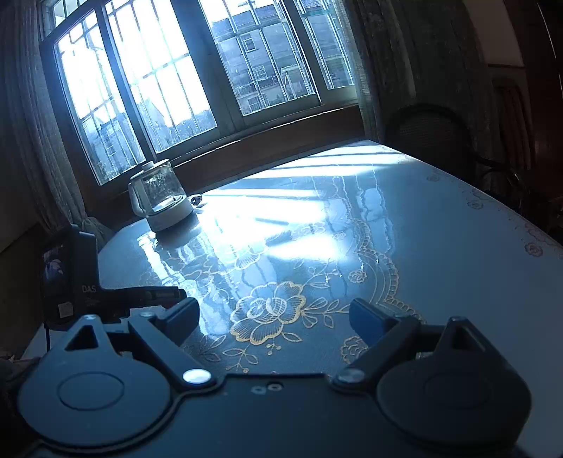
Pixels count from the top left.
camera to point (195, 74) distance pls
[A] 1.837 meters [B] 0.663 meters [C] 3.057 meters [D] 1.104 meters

[D] 1.104 meters

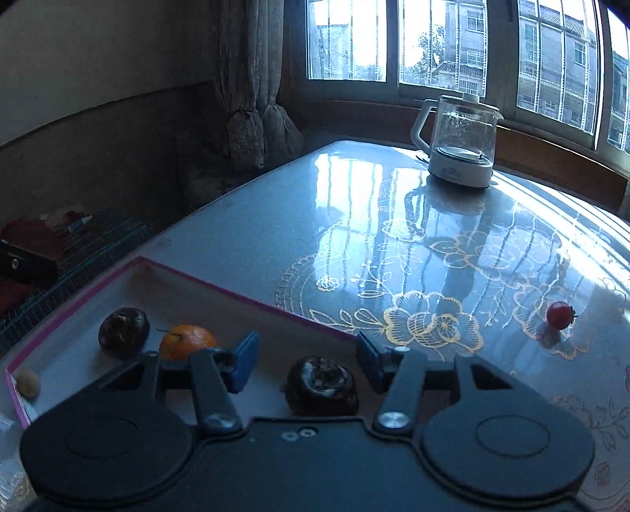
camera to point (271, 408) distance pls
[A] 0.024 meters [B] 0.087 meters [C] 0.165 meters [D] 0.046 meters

[C] 0.165 meters

